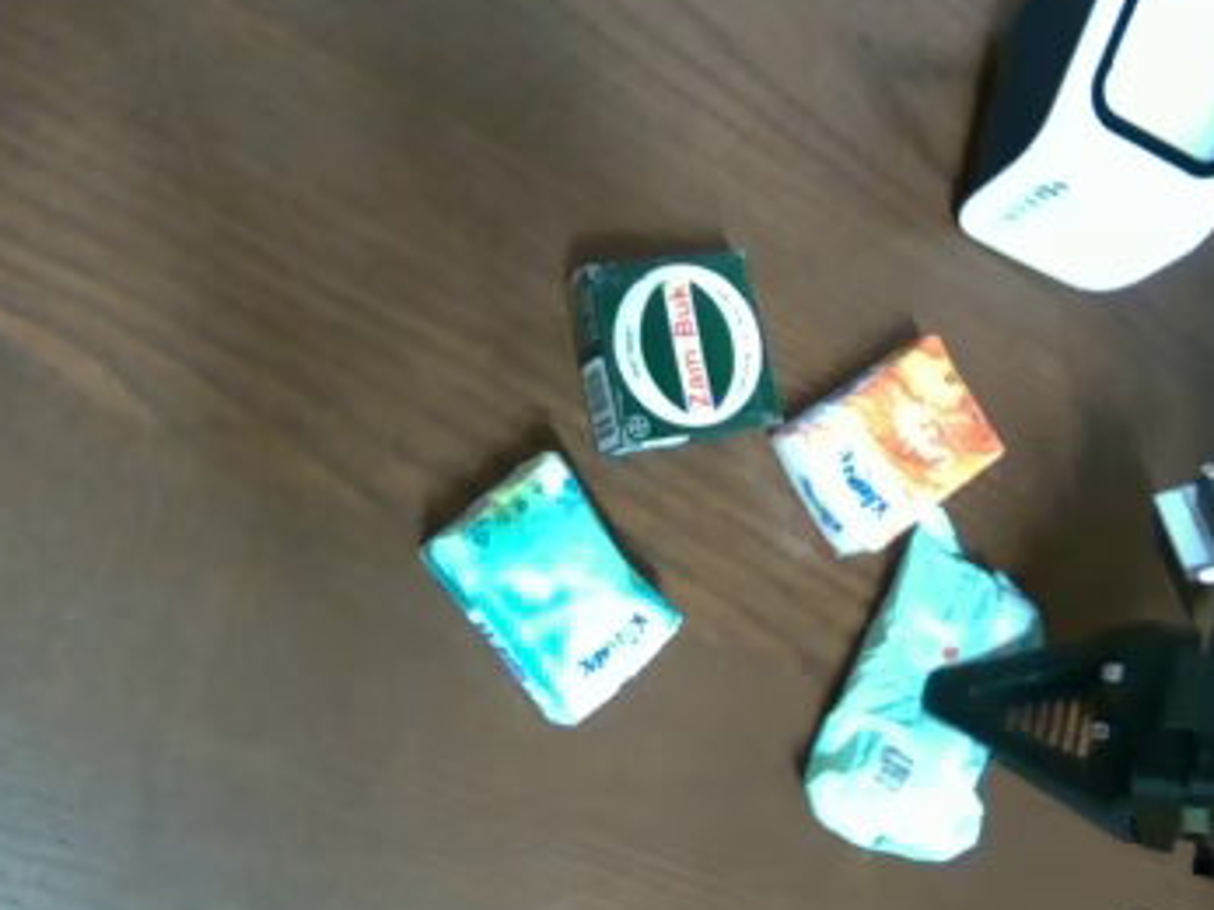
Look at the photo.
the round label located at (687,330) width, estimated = 0.055 m
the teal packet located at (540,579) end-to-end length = 0.076 m
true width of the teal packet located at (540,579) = 0.050 m
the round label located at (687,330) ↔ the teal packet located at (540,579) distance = 0.105 m
